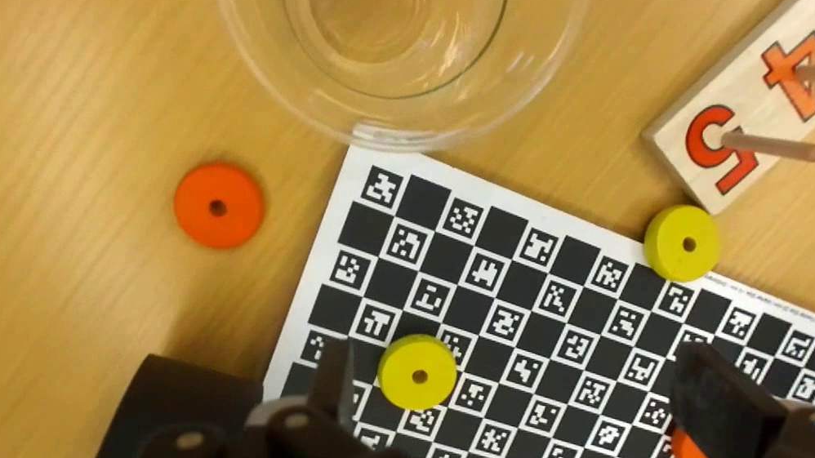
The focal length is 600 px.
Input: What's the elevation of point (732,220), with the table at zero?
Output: 0 centimetres.
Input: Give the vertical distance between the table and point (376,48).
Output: 0 centimetres.
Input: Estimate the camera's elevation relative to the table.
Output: 27 centimetres.
